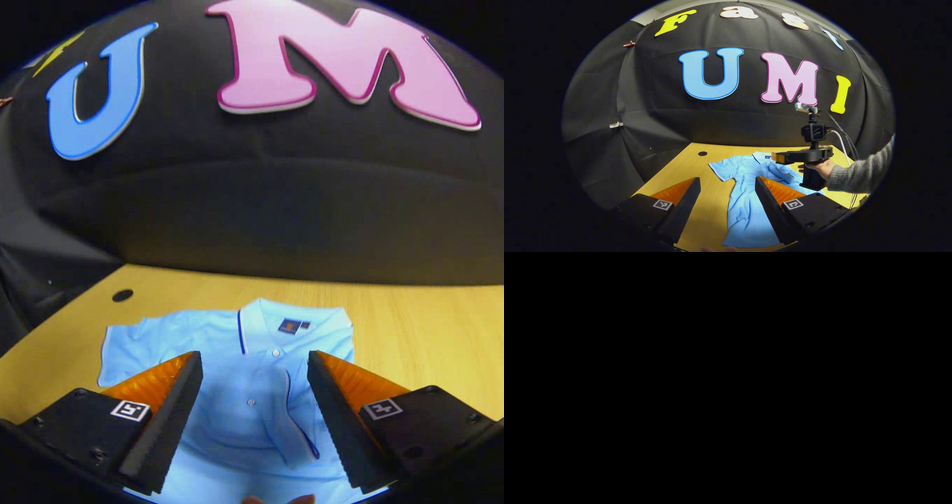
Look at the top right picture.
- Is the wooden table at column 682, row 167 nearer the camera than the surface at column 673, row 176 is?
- No.
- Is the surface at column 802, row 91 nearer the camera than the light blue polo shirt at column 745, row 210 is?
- No.
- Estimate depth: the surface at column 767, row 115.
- 55.6 cm.
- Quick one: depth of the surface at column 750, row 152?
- 62.8 cm.
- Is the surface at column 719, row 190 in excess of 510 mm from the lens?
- No.
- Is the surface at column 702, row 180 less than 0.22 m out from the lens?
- No.
